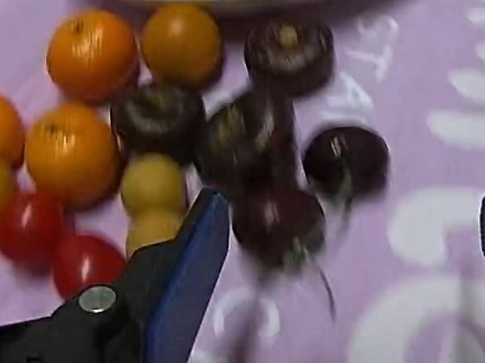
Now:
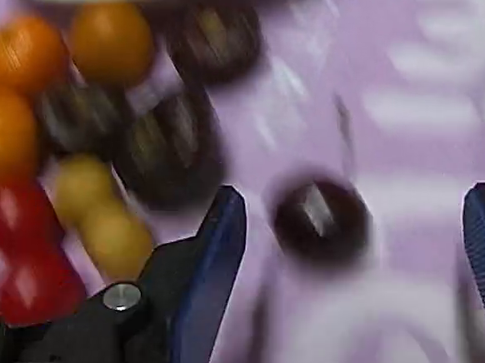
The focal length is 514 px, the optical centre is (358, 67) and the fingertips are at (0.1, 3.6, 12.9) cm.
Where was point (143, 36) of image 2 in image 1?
[214, 40]
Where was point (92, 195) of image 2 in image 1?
[160, 190]
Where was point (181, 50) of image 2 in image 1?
[258, 60]
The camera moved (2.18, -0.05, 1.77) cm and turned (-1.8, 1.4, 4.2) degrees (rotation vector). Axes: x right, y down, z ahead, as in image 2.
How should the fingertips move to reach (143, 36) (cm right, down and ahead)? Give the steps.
Match in image 1: (214, 40)
Lens distortion: too large to triangulate
Estimated depth ≈ 19.7 cm
Right of the camera ≈ -8.8 cm
Down from the camera ≈ -1.3 cm
From the fingertips = (right, down, depth) - fingertips = (-8.8, -1.3, 19.7) - (0.1, 3.6, 12.9) = (-8.9, -4.9, 6.8) cm
Would the fingertips close on that exact spot? no
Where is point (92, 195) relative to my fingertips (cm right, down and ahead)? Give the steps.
Match in image 1: (160, 190)
Lens distortion: too large to triangulate
Estimated depth ≈ 15.2 cm
Right of the camera ≈ -8.9 cm
Down from the camera ≈ 4.3 cm
From the fingertips = (right, down, depth) - fingertips = (-8.9, 4.3, 15.2) - (0.1, 3.6, 12.9) = (-9.0, 0.7, 2.3) cm
Would the fingertips close on that exact spot? no
